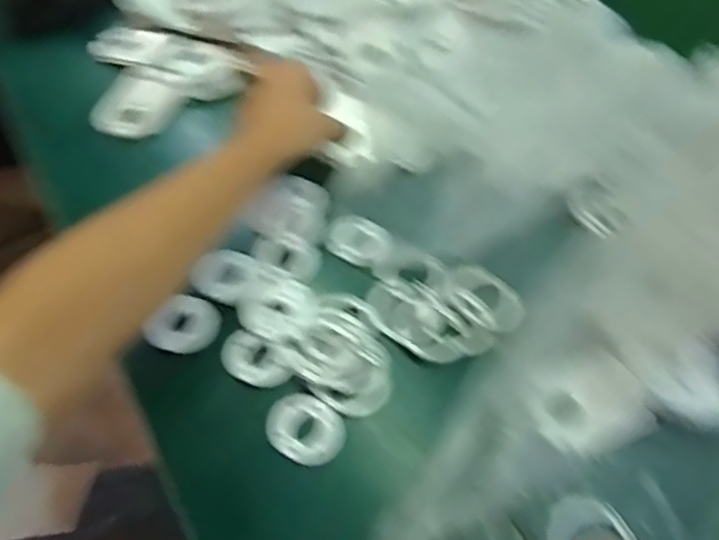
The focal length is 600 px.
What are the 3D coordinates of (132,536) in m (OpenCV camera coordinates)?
(-0.399, 0.469, 1.056)

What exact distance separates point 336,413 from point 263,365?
0.064m

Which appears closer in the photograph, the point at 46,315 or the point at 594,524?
the point at 46,315

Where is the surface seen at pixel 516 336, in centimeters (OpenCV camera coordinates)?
(11.7, 4.9, 44.7)

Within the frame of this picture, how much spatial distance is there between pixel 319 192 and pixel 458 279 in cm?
15.2

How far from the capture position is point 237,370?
1.433 feet

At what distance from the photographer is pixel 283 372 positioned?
435mm

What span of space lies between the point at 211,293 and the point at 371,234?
141 millimetres

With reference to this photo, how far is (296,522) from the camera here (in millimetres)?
415

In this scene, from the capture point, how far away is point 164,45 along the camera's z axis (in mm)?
666

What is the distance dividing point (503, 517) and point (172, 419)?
9.51 inches

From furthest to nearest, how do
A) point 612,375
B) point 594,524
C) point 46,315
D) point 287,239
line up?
point 287,239 → point 612,375 → point 594,524 → point 46,315

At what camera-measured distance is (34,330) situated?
1.040ft

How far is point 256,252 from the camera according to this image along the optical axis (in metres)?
0.490

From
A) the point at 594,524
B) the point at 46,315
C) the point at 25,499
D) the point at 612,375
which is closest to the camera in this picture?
the point at 46,315

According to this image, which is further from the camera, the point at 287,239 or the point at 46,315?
the point at 287,239

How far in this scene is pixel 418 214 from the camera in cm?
51.8

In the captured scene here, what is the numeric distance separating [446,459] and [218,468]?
0.167 metres

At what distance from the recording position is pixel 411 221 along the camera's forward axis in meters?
0.514

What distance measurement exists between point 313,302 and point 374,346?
0.198 ft

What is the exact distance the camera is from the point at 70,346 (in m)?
0.327

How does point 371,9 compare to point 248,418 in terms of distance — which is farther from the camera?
point 371,9

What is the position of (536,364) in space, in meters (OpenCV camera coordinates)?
(0.124, 0.066, 0.418)
